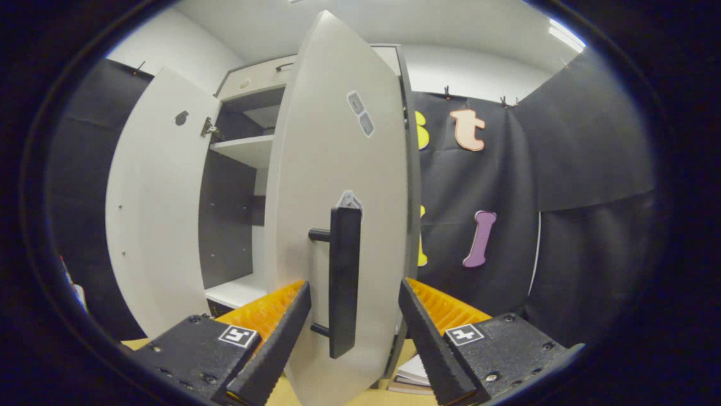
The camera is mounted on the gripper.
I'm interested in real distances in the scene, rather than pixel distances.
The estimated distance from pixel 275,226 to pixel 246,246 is 637 millimeters.
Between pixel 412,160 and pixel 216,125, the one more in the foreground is pixel 412,160.
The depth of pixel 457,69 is 1033 millimeters.
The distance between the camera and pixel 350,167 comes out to 207 millimeters.
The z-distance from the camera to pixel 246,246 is 635 millimeters.
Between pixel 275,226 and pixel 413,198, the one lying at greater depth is pixel 413,198.
